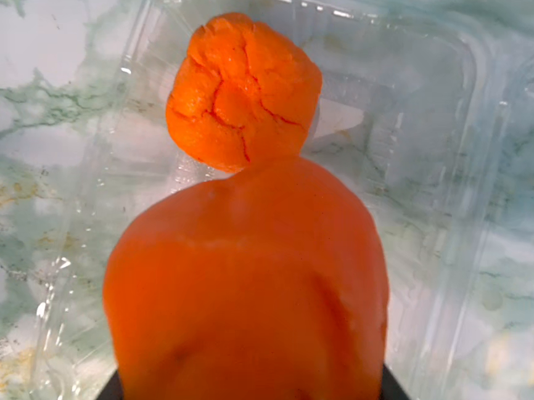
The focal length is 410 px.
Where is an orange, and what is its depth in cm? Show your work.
Location: (245, 281)
Endpoints: (119, 372), (386, 317)
Size in pixels = √((386 - 119)² + (372 - 317)²) = 273 px
True size ≈ 5.0 cm
Distance = focal length · true size / size in pixels = 410 · 5.0 / 273 = 7.5 cm
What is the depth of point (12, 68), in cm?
22.9
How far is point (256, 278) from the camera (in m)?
0.07
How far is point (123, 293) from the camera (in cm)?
7.9
